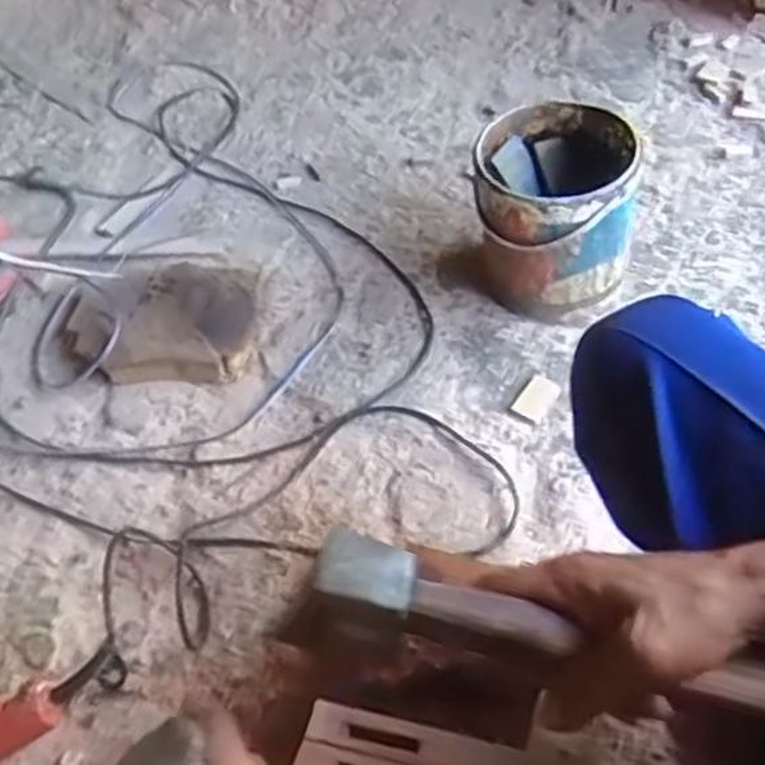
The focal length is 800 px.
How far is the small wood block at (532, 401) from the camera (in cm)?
90.5
